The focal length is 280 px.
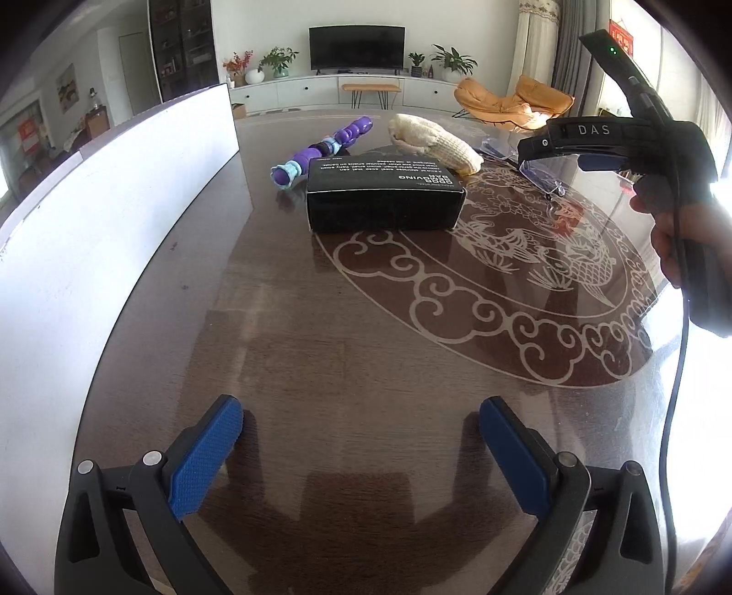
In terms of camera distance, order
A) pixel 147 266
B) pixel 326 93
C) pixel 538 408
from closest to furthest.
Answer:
pixel 538 408
pixel 147 266
pixel 326 93

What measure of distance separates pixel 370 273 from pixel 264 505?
13.2 cm

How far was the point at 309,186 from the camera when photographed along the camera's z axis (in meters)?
0.160

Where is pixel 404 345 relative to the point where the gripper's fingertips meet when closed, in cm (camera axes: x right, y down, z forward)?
(2.2, -2.1, 0.4)

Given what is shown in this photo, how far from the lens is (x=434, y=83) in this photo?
6.118 feet

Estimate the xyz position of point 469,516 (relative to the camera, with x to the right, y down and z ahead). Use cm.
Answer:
(4.5, 8.0, 8.7)

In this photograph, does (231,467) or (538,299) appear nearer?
(231,467)

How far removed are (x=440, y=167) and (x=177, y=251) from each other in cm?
20.8

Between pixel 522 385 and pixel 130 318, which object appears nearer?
pixel 522 385

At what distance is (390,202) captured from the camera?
0.168 metres

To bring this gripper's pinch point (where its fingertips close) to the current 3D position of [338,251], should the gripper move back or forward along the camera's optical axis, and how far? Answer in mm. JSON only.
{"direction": "forward", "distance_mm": 44}

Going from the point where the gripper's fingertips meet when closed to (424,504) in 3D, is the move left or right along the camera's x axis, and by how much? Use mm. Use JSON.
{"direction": "right", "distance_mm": 26}

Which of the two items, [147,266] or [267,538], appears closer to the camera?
[267,538]

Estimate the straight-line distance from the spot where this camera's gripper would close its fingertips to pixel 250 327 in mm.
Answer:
65

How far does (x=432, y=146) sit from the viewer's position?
23.4 cm

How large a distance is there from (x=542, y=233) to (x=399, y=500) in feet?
0.751

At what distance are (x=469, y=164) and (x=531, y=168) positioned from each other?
0.145 m

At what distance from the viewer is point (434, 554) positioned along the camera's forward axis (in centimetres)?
7.8

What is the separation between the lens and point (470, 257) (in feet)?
0.569

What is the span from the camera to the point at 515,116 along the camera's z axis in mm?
1245

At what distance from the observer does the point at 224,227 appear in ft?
0.640

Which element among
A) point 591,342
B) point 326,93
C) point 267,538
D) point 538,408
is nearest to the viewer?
point 267,538

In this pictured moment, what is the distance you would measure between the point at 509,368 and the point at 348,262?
0.110 metres

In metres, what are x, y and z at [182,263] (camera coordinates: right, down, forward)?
(-0.126, -0.039, 0.172)

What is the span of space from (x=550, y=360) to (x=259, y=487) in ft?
0.514

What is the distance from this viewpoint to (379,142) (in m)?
0.302

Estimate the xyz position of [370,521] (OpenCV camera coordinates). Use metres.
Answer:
(0.005, 0.079, 0.088)
